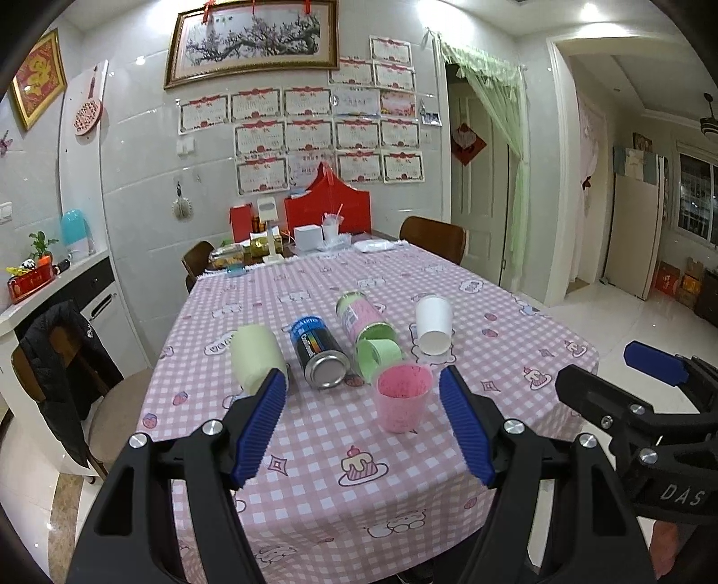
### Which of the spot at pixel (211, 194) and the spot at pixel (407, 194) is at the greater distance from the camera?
The spot at pixel (407, 194).

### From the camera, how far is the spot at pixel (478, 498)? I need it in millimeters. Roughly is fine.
276 mm.

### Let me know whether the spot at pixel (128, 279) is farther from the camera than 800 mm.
Yes.

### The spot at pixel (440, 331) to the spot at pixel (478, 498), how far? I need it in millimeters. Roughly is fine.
259 mm.

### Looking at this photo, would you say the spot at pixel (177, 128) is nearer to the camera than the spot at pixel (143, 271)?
Yes.

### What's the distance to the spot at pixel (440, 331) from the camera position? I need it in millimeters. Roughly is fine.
411 mm.

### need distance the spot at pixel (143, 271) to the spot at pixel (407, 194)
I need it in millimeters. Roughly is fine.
1622 mm.

